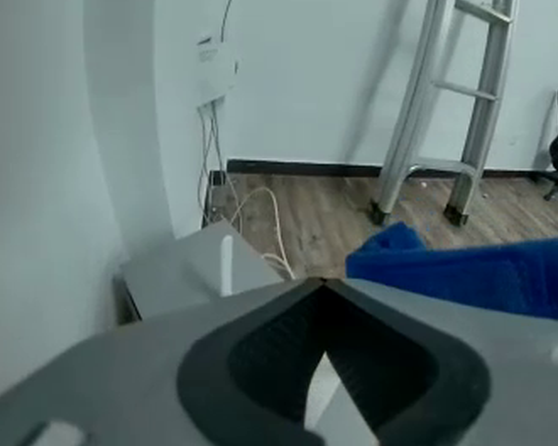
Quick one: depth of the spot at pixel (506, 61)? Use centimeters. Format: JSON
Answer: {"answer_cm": 69.1}
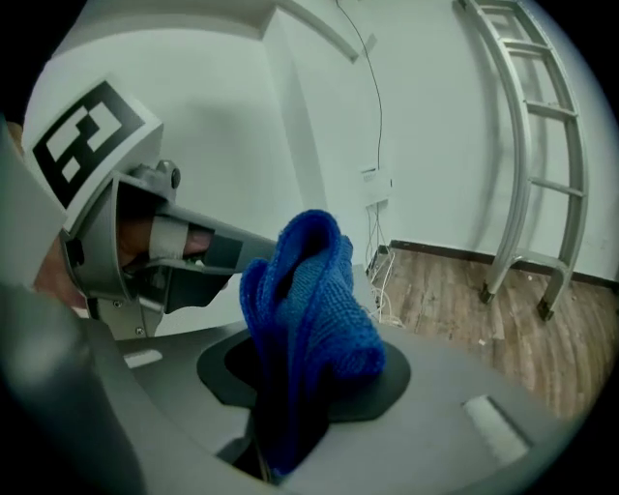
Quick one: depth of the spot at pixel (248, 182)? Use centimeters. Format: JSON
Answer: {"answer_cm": 38.5}
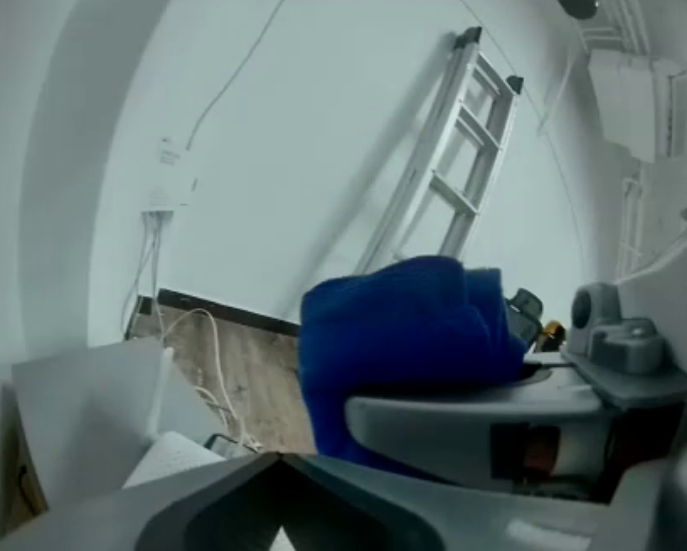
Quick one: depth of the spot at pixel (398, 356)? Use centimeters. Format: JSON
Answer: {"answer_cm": 10.5}
